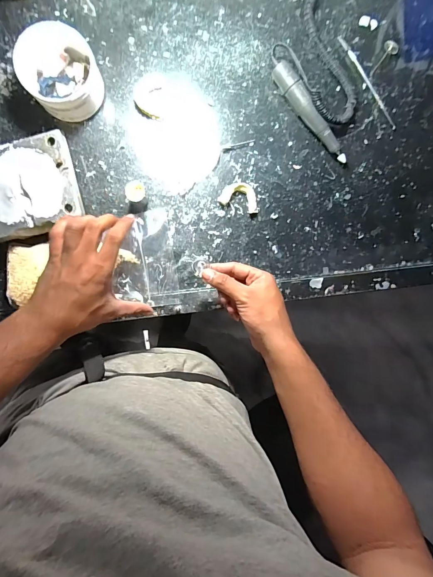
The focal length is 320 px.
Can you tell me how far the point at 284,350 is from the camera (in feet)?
1.228

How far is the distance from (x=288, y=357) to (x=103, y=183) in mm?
350

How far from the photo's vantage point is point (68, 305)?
0.361 meters

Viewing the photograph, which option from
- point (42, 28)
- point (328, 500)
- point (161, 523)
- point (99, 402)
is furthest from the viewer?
point (42, 28)

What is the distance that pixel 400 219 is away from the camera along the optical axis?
0.510 meters

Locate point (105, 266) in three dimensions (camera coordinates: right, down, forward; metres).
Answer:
(-0.128, -0.026, 0.370)

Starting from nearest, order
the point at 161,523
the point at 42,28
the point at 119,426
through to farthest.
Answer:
1. the point at 161,523
2. the point at 119,426
3. the point at 42,28

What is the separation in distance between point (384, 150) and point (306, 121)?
0.136 metres

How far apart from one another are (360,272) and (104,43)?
1.660ft

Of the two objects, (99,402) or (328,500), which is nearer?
(99,402)

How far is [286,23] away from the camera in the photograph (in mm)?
477

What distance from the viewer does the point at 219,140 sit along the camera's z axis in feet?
1.569

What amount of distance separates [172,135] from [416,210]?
0.400 meters

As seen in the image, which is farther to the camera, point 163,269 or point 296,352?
point 163,269

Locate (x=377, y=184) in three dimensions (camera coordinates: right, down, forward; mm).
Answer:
(255, -164, 506)

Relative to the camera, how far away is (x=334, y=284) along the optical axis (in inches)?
20.04

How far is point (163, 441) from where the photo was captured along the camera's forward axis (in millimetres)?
246

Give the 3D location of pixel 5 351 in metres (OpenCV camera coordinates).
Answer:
(-0.212, 0.064, 0.322)

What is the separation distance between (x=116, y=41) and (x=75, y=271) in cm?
34.4

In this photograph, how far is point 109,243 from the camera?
1.220 feet

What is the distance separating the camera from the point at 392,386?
1300 mm

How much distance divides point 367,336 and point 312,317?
0.220 meters
